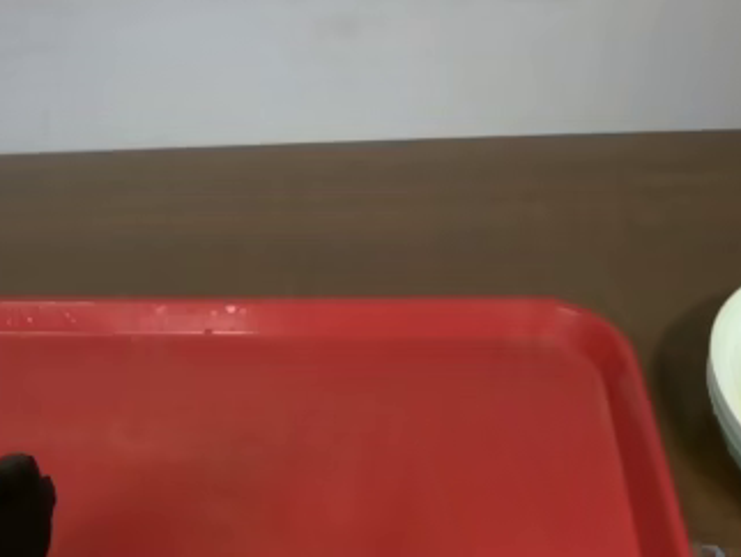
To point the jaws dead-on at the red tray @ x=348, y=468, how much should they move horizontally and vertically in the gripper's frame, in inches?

Left by 0.9 inches; down by 6.2 inches.

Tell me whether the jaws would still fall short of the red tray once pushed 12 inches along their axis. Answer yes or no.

No.

